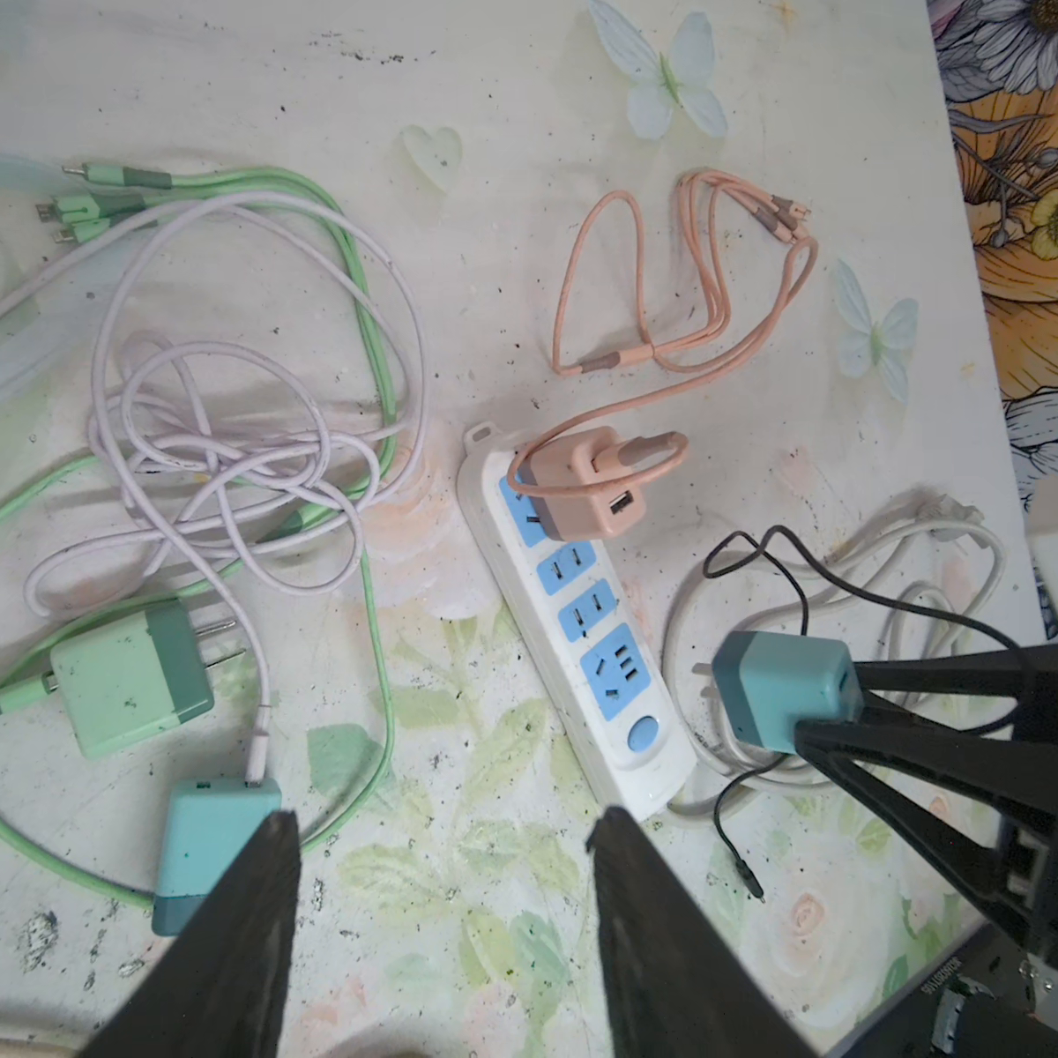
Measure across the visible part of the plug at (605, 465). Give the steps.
Actual span: about 4.2 cm
Opposite edges: (598, 428), (619, 533)
Span in the image = sqrt((619 - 598)^2 + (533 - 428)^2) = 107 px
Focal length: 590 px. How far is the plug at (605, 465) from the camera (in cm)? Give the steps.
Distance = focal length * actual span / span in the image = 590 * 4.2 / 107 = 23.2 cm
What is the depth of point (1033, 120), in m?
0.531
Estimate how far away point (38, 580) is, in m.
0.206
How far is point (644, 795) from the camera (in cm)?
29.5
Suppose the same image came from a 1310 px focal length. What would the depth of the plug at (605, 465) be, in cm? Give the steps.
Distance = focal length * actual span / span in the image = 1310 * 4.2 / 107 = 51.4 cm
